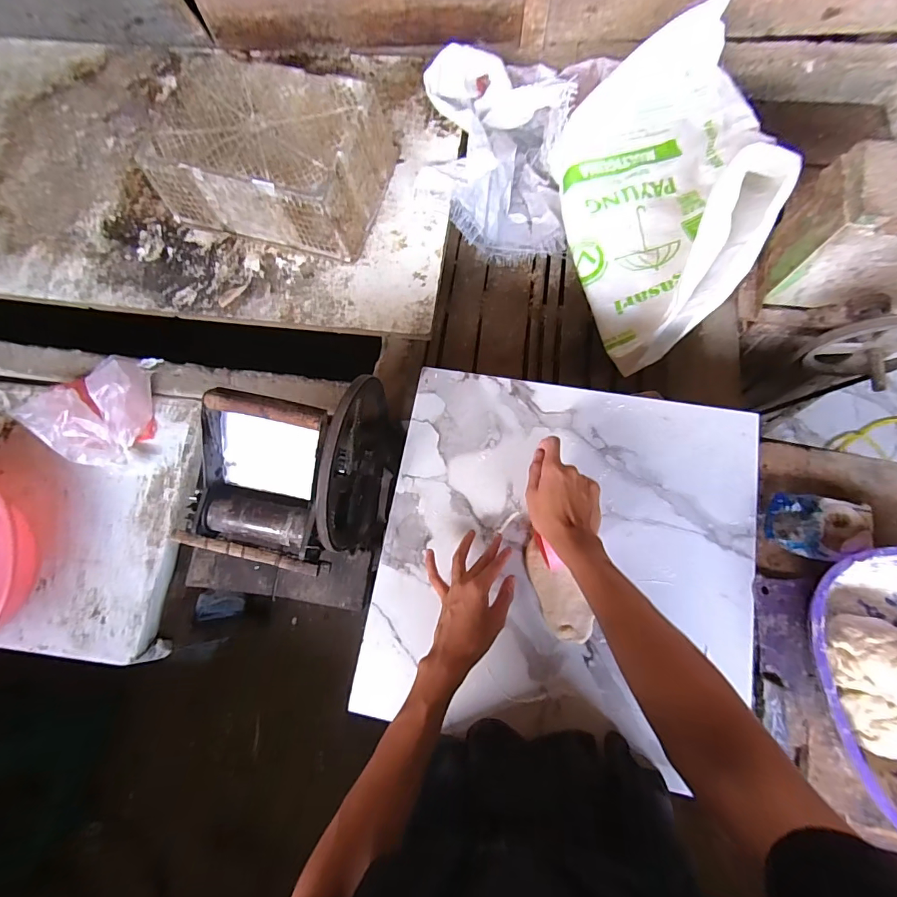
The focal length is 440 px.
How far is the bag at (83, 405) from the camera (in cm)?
94.7
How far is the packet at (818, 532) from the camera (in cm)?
58.4
